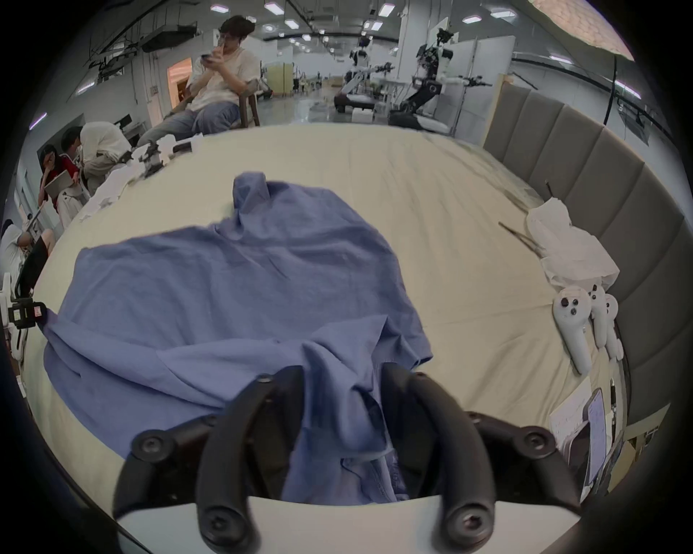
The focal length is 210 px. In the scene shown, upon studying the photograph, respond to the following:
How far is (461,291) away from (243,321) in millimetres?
234

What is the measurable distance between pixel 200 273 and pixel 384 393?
0.749 ft

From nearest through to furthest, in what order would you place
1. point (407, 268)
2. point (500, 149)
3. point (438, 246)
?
point (407, 268) < point (438, 246) < point (500, 149)

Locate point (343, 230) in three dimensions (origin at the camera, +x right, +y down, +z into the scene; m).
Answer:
(-0.004, -0.056, 0.239)

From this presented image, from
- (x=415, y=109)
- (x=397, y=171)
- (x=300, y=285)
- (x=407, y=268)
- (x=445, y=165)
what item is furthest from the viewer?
(x=415, y=109)

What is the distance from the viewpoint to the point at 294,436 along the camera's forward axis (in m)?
0.110

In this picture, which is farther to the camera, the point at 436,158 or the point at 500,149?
the point at 500,149

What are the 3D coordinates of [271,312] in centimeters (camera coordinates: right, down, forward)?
(-7.1, 3.3, 18.4)

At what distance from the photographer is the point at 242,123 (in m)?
0.850

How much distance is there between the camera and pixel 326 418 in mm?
147

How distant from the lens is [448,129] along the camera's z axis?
1752mm

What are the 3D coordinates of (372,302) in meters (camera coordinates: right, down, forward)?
(0.024, 0.024, 0.194)

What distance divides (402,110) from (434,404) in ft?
8.603

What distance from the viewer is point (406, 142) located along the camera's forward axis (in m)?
0.521

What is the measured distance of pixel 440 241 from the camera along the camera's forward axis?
25.7cm

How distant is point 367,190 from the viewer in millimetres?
316

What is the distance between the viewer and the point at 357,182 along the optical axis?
331 millimetres

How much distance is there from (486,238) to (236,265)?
353mm

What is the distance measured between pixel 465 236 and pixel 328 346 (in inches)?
9.70

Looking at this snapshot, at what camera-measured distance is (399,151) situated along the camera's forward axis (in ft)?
1.491

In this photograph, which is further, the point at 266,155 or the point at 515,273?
the point at 266,155

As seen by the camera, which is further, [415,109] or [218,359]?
[415,109]

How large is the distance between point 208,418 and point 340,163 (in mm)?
438
